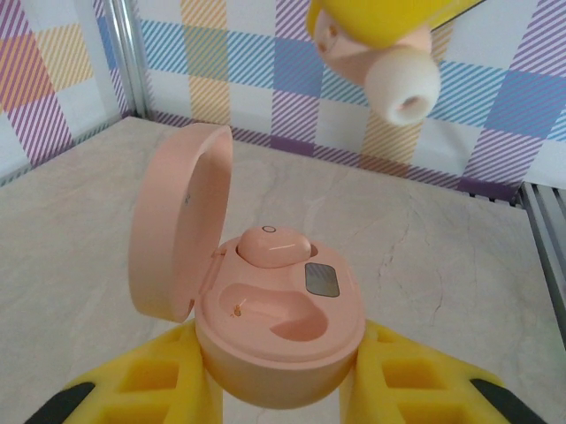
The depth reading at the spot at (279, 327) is 77 millimeters.
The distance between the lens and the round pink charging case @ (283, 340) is 67 millimeters.
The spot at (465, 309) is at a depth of 359 millimeters.
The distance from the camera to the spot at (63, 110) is 580 millimeters.
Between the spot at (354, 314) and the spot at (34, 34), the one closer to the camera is the spot at (354, 314).
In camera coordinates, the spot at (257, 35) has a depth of 579 millimeters.
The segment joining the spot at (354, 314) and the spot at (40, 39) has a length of 643 millimeters.
